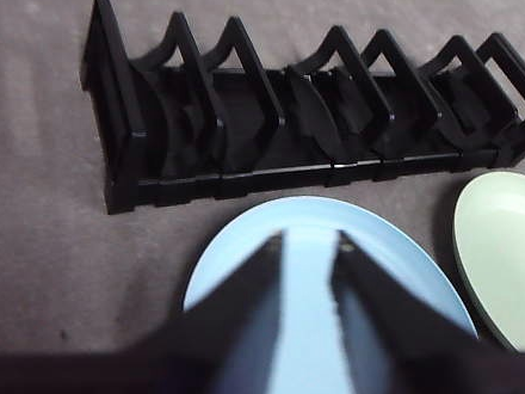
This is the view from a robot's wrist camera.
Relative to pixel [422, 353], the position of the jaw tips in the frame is higher.
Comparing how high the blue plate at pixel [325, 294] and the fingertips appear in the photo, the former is lower.
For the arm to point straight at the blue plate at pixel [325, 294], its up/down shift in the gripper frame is 156mm down.
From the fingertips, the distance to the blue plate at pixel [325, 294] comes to 248mm.
